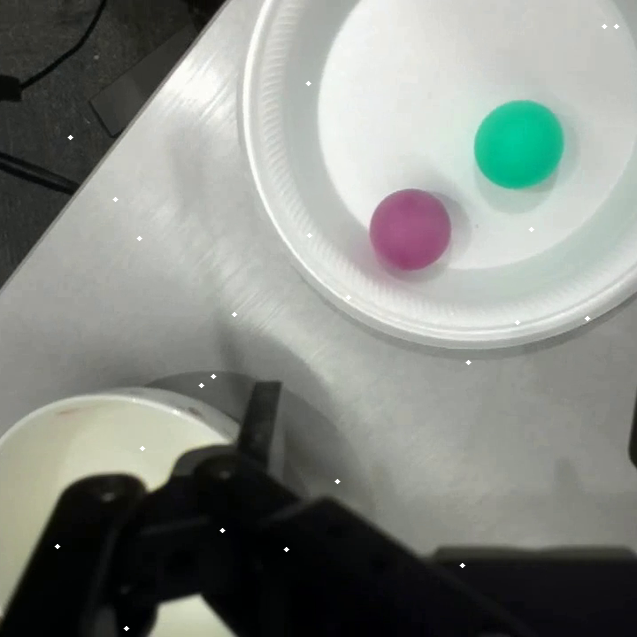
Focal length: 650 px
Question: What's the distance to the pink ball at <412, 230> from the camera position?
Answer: ~31.0 cm

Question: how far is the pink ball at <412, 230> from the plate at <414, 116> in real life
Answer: ~6.1 cm

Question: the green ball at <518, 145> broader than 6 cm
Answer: no

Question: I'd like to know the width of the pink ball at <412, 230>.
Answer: ~4.0 cm

